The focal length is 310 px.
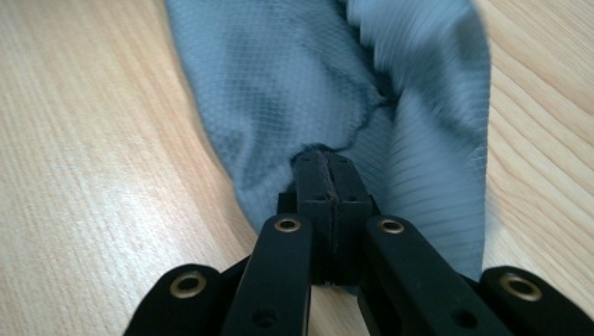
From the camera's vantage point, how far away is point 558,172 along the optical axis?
0.123 m

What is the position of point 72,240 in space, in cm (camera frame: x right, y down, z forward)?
(-7.6, 2.5, 10.3)

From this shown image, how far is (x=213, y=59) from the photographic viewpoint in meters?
0.118

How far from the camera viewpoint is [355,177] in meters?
0.088

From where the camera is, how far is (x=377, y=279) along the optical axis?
0.070 m

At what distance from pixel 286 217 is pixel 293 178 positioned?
2.6cm

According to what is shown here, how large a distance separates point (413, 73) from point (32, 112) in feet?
0.494

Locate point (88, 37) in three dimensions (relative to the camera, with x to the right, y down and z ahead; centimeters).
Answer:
(-9.3, -5.9, 13.5)

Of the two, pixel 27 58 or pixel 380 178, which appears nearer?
pixel 380 178

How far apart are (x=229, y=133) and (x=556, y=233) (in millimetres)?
126

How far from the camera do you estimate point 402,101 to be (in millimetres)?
117

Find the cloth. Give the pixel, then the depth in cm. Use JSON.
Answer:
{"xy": [280, 90], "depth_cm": 11.9}

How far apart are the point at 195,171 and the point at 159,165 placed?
0.014 metres

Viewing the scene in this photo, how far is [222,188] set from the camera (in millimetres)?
111

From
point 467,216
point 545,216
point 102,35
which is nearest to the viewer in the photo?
point 467,216

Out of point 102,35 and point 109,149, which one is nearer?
point 109,149

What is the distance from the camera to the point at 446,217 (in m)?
0.093

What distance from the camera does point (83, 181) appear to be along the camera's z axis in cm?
11.0
